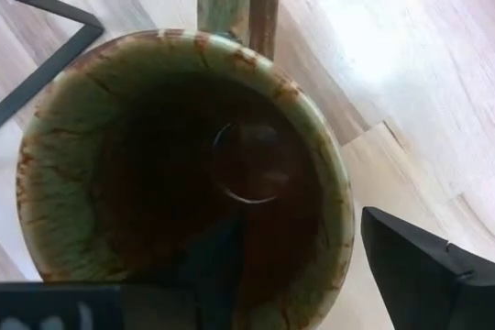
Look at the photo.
TCP correction for the olive-brown mug at (179, 165): Left 6.2 cm, up 0.0 cm
forward distance from the fingertips along the gripper's axis to the olive-brown mug at (179, 165): 5.3 cm
